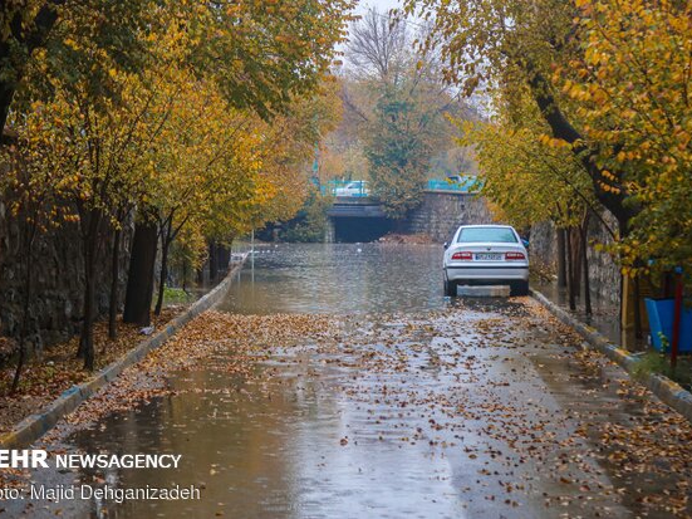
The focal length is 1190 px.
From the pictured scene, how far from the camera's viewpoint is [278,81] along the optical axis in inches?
586

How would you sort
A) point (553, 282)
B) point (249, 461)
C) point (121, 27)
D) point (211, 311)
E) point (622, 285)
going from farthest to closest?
point (553, 282), point (211, 311), point (622, 285), point (121, 27), point (249, 461)

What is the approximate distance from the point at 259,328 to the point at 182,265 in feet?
30.0

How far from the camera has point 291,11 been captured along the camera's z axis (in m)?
14.6

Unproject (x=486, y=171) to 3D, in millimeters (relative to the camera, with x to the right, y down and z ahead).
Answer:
(2709, -1693, 22947)

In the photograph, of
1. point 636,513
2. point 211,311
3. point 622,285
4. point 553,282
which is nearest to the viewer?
point 636,513

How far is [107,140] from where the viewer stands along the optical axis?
13.8 meters

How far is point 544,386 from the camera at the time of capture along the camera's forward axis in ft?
42.7

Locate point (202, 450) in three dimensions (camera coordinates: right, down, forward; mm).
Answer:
(-1114, 1485, 9248)

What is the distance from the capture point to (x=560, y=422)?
1057 centimetres

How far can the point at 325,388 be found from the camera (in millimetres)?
12756

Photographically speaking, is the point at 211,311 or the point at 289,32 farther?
the point at 211,311

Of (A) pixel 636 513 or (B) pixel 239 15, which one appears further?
(B) pixel 239 15

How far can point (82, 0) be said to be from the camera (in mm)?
10214

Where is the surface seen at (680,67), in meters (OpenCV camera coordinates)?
(2.87, -1.65, 10.24)

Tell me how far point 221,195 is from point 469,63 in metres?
5.63

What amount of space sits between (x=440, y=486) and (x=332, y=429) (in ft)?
7.89

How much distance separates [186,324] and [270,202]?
1780 cm

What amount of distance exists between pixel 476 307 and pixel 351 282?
10.3m

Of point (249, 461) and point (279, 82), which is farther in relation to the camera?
point (279, 82)

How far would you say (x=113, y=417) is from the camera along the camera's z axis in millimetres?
10833

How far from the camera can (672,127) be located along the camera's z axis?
10.7 m

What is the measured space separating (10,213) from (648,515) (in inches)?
366
